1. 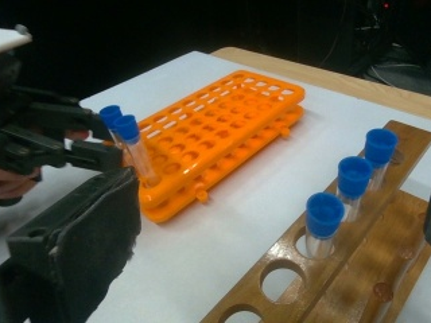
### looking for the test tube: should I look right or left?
right

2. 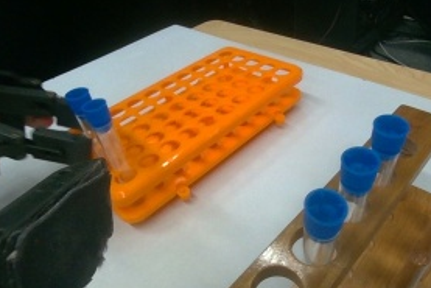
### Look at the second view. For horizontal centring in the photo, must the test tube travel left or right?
left

